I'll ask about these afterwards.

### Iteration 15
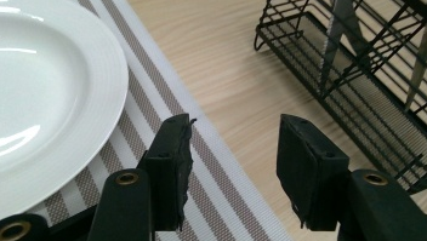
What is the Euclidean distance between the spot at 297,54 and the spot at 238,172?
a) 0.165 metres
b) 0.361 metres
a) 0.165 metres
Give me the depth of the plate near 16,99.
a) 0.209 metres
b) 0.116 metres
a) 0.209 metres
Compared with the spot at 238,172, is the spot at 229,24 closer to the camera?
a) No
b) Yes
a) No
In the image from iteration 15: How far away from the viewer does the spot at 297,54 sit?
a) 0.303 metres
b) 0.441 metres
a) 0.303 metres

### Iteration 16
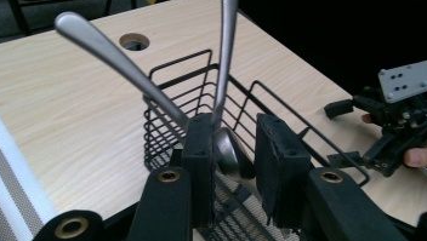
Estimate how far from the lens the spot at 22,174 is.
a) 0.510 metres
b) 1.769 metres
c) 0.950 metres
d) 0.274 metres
d) 0.274 metres

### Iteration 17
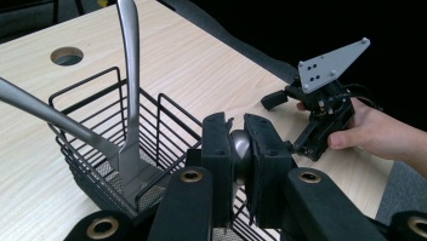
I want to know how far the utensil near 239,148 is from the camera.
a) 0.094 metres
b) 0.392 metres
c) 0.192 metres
a) 0.094 metres
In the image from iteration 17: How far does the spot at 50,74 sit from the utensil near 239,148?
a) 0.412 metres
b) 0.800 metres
a) 0.412 metres

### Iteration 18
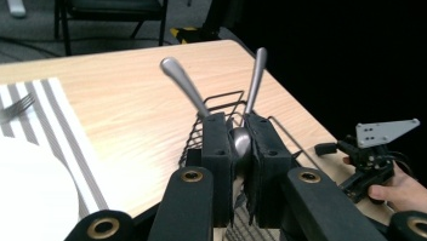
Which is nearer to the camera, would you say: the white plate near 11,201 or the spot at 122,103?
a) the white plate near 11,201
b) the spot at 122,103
a) the white plate near 11,201
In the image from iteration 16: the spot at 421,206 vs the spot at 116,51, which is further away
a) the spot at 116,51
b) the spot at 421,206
b) the spot at 421,206
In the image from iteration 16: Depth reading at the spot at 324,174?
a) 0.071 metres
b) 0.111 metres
a) 0.071 metres

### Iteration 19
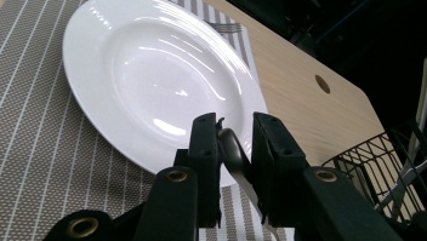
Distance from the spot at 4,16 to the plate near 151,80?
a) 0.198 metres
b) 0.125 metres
b) 0.125 metres

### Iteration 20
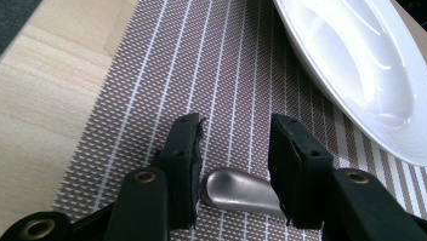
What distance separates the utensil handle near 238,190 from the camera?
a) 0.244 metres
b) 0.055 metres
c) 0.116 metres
c) 0.116 metres
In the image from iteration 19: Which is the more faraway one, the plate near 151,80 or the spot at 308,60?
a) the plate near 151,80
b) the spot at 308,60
b) the spot at 308,60
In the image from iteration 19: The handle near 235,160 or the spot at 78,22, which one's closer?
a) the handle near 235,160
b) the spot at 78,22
a) the handle near 235,160
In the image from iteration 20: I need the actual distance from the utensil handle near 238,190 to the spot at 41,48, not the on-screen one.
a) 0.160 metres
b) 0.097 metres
b) 0.097 metres
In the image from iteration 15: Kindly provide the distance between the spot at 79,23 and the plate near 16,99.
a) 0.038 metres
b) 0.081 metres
b) 0.081 metres
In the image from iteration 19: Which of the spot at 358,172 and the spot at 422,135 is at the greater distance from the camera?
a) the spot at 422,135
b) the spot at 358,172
b) the spot at 358,172
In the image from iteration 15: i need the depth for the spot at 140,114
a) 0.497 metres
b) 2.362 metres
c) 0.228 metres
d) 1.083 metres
c) 0.228 metres
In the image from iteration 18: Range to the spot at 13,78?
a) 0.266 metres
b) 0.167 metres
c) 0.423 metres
c) 0.423 metres
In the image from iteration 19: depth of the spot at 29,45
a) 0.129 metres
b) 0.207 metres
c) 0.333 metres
b) 0.207 metres
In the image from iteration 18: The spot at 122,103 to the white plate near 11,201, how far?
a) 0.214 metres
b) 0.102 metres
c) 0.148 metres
a) 0.214 metres
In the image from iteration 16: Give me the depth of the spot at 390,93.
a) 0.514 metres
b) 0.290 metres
b) 0.290 metres
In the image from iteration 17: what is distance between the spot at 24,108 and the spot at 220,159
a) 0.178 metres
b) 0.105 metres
a) 0.178 metres
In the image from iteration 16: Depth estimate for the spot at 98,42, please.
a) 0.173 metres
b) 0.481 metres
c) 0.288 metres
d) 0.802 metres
a) 0.173 metres
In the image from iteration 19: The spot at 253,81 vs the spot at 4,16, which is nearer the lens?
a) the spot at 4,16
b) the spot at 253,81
a) the spot at 4,16
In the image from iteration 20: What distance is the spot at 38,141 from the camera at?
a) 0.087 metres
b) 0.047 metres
a) 0.087 metres
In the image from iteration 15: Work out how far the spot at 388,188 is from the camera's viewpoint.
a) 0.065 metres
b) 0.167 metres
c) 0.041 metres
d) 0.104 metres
a) 0.065 metres
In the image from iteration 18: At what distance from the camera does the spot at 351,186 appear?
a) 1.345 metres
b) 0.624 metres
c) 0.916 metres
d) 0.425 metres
d) 0.425 metres
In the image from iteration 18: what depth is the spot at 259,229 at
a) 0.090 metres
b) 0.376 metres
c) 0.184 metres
b) 0.376 metres
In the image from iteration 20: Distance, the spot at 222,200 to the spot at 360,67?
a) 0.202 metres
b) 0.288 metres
a) 0.202 metres
